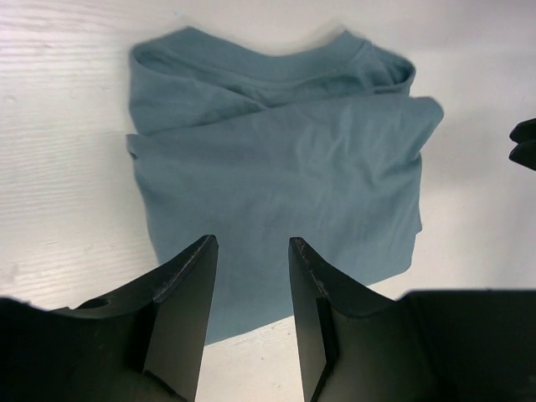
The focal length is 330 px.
**Along the approach direction, how far is the cloth located at (257, 150) past the fingertips, in mm? Leave out the unit.**
132

**is it lined up with the cloth located at (257, 150) within 33 mm or not
Answer yes or no.**
no

